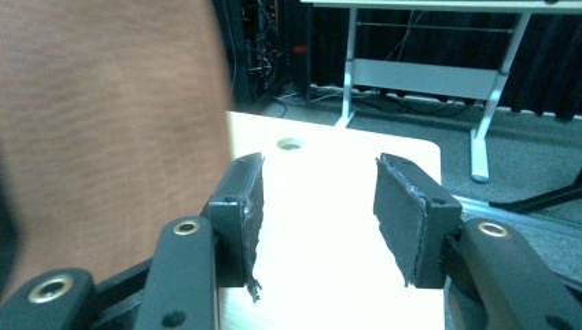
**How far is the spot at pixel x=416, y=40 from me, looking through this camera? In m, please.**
About 1.829 m

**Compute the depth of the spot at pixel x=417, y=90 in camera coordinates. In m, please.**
About 1.672 m

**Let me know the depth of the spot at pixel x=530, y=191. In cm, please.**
About 129.8 cm

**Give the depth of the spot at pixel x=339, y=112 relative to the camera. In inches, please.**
About 78.8 in

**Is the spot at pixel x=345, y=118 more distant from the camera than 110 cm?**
Yes

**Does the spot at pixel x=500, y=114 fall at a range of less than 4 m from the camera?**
Yes

